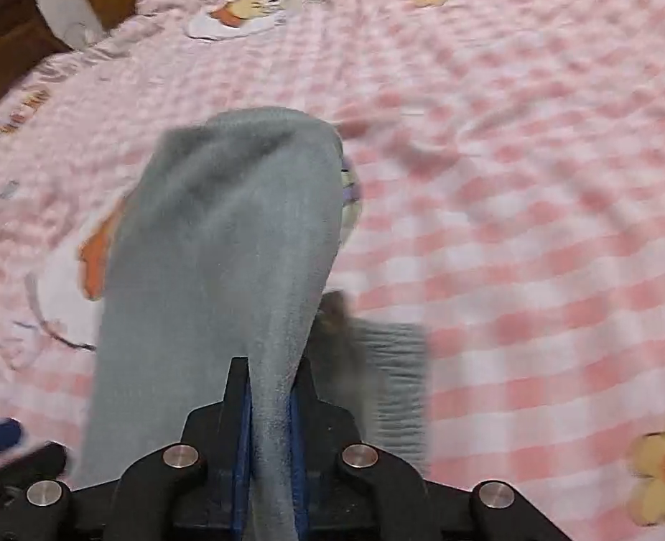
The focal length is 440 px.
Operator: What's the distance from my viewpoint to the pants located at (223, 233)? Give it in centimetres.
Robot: 16.6
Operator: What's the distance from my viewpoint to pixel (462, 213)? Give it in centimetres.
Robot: 27.1
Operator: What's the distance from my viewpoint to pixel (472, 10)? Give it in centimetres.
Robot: 45.8
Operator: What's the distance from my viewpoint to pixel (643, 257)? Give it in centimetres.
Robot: 19.4
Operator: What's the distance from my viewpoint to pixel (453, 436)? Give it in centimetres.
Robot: 18.5
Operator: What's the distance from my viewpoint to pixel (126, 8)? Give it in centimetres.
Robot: 190.9
